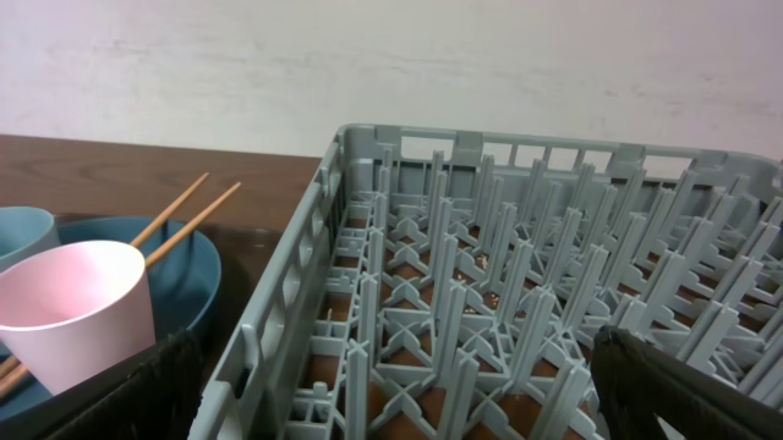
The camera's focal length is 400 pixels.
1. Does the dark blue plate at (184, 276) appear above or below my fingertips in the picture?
Above
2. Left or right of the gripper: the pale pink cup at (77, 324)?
left
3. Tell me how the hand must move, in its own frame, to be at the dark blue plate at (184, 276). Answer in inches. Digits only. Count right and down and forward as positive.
(-6.9, 4.6, 8.4)
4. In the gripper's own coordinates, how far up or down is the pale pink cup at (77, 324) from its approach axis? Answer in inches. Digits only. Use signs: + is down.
2.4
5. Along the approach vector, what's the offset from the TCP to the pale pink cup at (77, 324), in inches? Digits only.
3.4
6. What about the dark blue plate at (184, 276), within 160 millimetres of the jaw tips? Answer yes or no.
No
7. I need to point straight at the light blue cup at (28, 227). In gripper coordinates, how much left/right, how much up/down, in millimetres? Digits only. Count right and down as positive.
(-254, 50)
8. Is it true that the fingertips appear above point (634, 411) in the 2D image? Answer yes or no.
Yes
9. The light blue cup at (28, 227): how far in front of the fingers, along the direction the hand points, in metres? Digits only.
0.175
